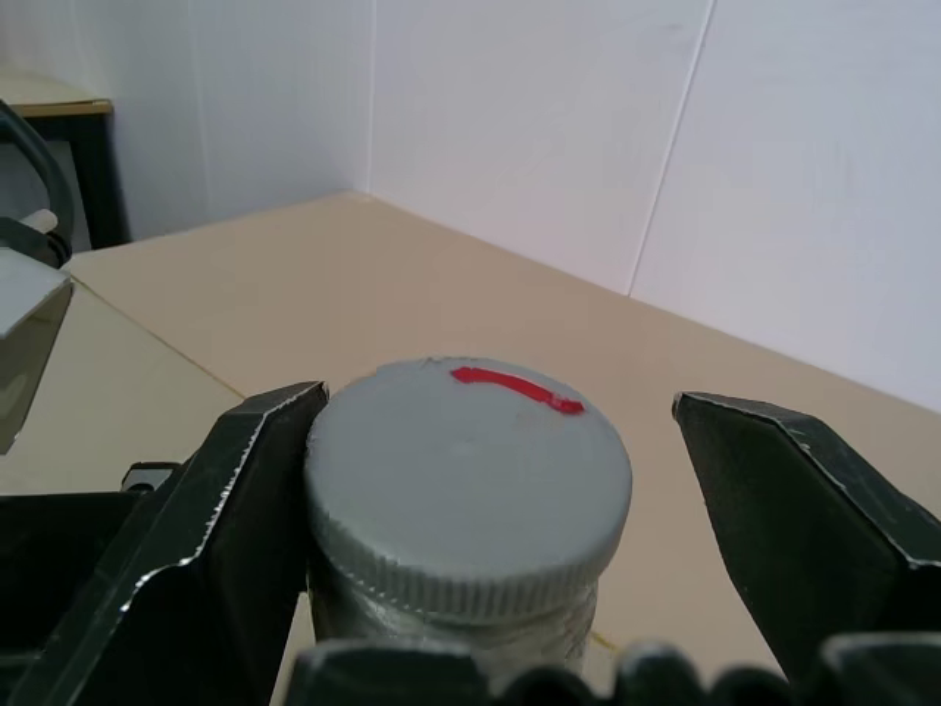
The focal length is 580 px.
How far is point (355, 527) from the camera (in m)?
0.066
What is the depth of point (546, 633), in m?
0.064
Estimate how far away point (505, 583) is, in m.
0.060
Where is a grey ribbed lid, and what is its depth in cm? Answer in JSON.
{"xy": [468, 500], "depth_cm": 6.8}
